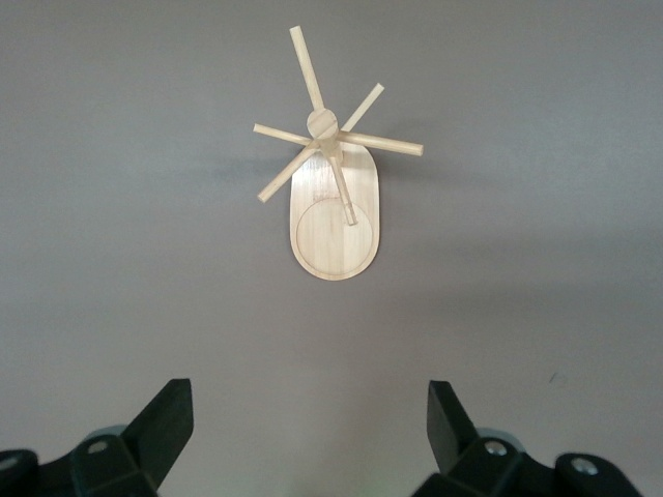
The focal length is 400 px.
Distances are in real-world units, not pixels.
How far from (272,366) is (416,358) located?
0.237 metres

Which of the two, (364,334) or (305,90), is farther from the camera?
(364,334)

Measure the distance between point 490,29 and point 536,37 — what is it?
0.068 meters

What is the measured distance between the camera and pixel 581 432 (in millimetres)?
660

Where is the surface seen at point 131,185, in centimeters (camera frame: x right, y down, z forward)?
(-32.2, -10.6, 63.0)

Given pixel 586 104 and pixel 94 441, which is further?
pixel 586 104

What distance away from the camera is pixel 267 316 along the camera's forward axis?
65.2cm

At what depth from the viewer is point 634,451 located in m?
0.661

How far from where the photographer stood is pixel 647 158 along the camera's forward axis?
23.56 inches

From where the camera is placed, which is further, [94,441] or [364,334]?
[364,334]

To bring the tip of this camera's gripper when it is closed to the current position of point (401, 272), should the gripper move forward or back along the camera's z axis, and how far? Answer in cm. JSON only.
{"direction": "forward", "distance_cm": 47.1}

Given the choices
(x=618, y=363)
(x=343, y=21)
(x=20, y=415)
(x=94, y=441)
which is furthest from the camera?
(x=20, y=415)

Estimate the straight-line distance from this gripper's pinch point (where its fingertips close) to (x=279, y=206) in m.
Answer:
0.489

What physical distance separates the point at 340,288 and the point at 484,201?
261mm

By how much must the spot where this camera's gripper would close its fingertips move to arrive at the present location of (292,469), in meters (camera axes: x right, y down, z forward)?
(-0.062, 0.312, 0.524)

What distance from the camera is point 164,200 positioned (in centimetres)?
63.2

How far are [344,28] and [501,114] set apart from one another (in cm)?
26.7

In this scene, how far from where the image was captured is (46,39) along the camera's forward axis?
1.980 ft

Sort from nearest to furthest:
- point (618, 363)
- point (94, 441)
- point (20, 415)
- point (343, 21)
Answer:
point (94, 441)
point (343, 21)
point (618, 363)
point (20, 415)

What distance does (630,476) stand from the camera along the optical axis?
668mm

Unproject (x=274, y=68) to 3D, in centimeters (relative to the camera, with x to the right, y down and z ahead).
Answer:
(-9.1, -27.6, 60.0)

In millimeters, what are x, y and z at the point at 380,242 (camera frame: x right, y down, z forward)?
(72, -16, 630)

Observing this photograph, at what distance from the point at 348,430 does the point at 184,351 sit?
0.304 meters

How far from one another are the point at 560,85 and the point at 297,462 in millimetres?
733

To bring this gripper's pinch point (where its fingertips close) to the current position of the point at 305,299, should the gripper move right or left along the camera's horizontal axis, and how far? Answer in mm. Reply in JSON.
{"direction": "left", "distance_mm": 37}

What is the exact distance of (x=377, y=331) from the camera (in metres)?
0.649

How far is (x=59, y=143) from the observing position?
62.4 centimetres
